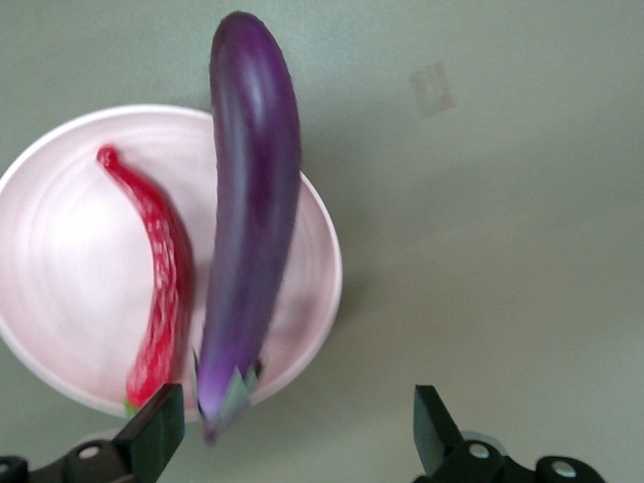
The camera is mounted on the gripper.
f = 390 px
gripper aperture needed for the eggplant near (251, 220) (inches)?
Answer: Something like 1.5 inches.
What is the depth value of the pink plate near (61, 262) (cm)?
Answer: It's 23.5 centimetres away.
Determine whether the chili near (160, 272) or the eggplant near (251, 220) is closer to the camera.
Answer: The closer one is the eggplant.
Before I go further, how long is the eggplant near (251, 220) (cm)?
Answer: It comes to about 21.2 centimetres.
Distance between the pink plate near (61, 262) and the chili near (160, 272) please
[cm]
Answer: That's roughly 6.2 centimetres.
